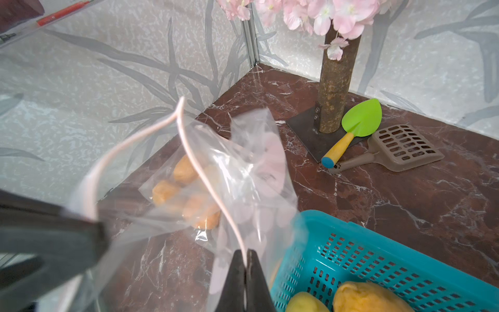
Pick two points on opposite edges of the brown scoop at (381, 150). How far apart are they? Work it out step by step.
Actual size ~ 7.4 cm
Edges: (376, 131), (387, 168)
Apparent size = sqrt((387 - 376)**2 + (168 - 131)**2) = 39 px
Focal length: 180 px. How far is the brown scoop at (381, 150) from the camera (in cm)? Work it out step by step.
Distance = focal length * actual size / apparent size = 180 * 7.4 / 39 = 34.2 cm
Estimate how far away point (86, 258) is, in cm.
6.7
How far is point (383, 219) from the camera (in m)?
0.30
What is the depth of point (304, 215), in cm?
23.4
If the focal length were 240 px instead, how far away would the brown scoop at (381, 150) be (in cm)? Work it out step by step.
Distance = focal length * actual size / apparent size = 240 * 7.4 / 39 = 45.5 cm
